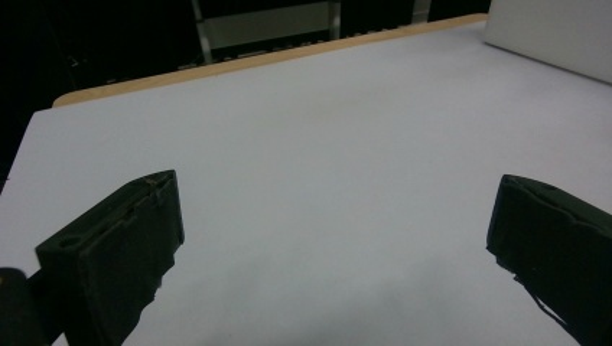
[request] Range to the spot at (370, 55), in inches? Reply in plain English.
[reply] Along the camera's viewing axis, the spot at (370, 55) is 17 inches out.
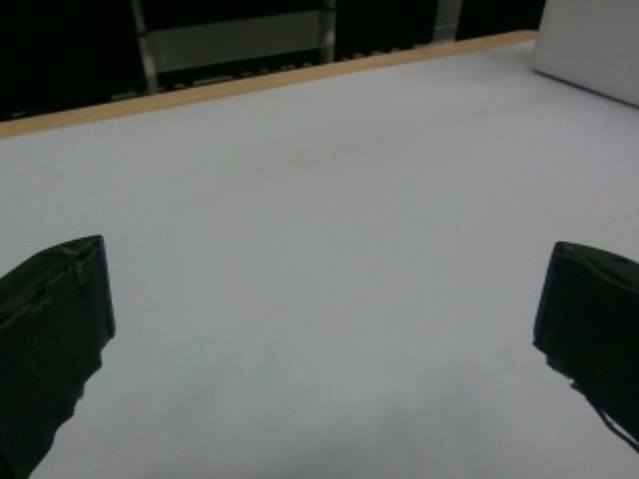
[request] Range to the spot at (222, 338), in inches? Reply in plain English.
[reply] Along the camera's viewing axis, the spot at (222, 338) is 8 inches out.
